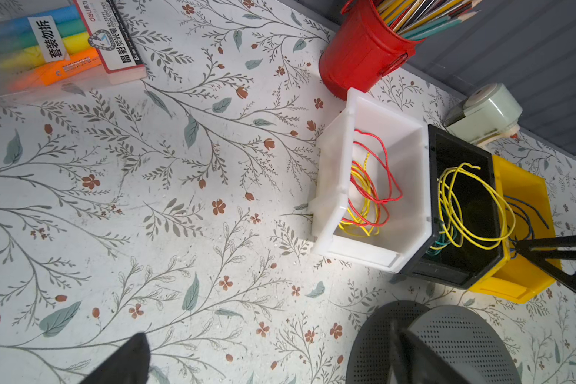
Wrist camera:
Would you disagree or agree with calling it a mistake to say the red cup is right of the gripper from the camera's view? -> Disagree
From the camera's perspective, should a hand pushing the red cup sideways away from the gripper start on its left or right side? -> Left
